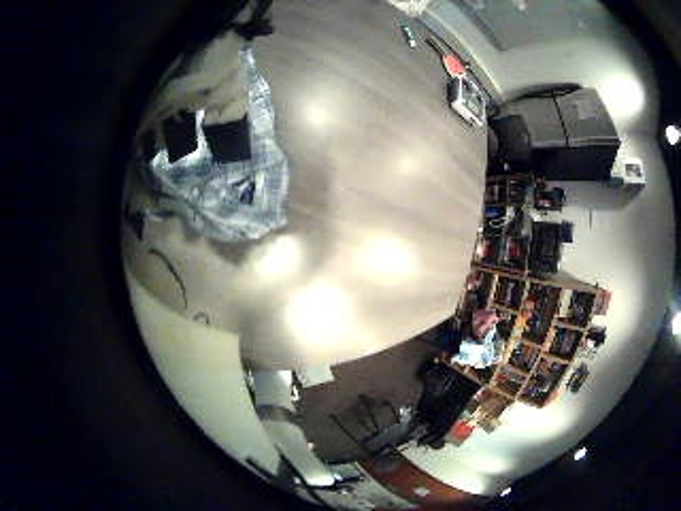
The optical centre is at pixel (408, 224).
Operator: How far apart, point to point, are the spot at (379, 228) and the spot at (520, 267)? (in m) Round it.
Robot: About 2.03 meters.
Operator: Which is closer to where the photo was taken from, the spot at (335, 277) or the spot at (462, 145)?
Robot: It looks like the spot at (335, 277) is nearer.
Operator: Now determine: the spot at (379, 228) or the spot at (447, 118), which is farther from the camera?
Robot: The more distant is the spot at (447, 118).
